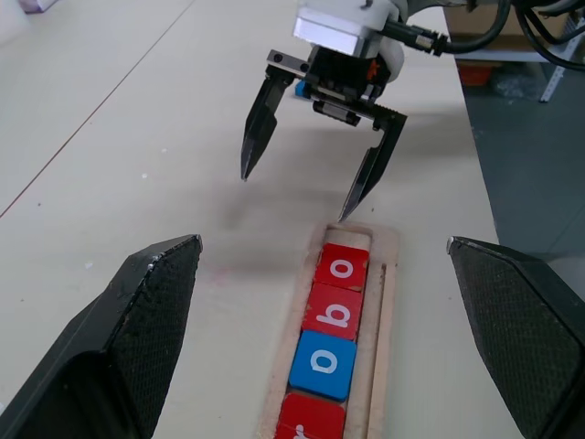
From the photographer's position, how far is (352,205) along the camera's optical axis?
24.1 centimetres

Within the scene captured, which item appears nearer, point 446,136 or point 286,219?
point 286,219

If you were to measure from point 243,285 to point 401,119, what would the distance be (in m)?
0.146

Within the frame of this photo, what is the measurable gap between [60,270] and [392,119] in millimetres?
243

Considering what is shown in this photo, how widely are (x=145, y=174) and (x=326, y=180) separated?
0.151 metres

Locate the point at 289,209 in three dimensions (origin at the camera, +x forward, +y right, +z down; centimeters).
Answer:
(26.9, -0.2, -0.9)

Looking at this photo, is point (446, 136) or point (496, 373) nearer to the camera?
point (496, 373)

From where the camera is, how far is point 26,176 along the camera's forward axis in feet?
0.992

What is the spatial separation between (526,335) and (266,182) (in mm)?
235

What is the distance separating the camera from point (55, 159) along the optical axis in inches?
12.49

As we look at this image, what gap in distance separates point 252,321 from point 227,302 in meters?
0.021

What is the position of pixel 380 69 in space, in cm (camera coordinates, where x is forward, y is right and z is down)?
(22.3, 5.5, -9.5)

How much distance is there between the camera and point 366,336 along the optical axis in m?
0.203

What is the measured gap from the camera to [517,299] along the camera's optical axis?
7.2 cm

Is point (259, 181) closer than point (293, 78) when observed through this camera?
No

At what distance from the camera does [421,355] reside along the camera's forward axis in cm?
19.8

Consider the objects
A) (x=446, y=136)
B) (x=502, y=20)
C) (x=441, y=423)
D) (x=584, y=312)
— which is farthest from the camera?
(x=446, y=136)

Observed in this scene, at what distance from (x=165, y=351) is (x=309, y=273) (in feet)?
0.524

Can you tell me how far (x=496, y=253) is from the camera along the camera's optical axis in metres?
0.080

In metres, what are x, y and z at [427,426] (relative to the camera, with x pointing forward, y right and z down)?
(0.175, 0.066, 0.101)

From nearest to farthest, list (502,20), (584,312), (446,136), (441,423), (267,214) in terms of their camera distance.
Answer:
(584,312) → (441,423) → (502,20) → (267,214) → (446,136)

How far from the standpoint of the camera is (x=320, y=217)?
26.3cm

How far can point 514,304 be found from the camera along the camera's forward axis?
73 millimetres
